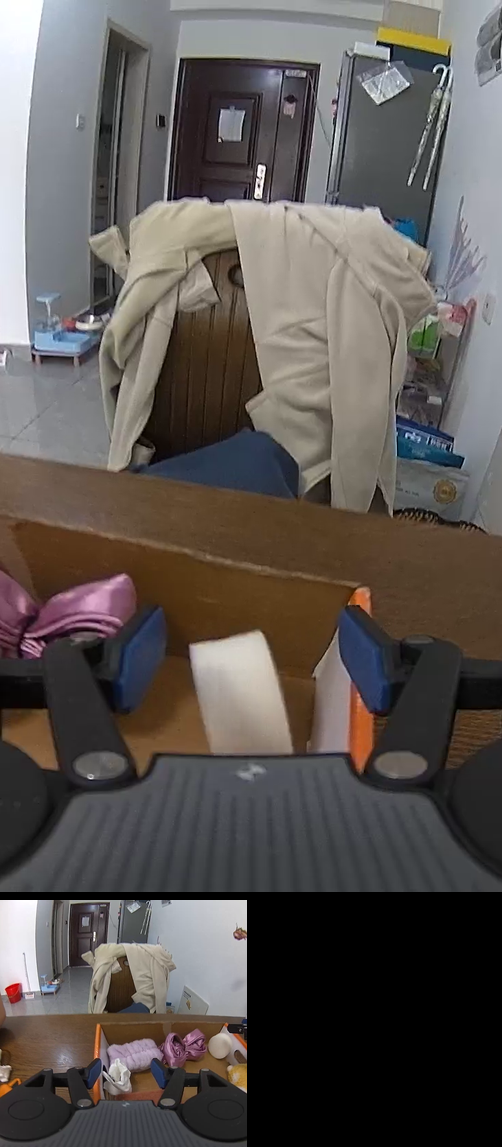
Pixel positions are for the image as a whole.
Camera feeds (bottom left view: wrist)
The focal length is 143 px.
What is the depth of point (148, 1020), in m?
0.405
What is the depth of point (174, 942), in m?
1.367
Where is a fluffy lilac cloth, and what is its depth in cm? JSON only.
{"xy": [134, 1054], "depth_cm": 24.3}
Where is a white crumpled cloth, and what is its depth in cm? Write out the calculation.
Pixel: (118, 1077)
Edge pixels: (104, 1077), (130, 1076)
Size in pixels = √((130 − 104)² + (1077 − 1076)²) = 26 px
Physical size ≈ 3.5 cm
Depth = focal length × physical size ÷ size in pixels = 143 × 3.5 ÷ 26 = 19.2 cm
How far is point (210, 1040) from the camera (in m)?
0.290
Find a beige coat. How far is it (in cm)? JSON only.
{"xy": [133, 975], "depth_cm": 82.8}
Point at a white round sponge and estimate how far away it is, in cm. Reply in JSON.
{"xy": [220, 1045], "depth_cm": 26.6}
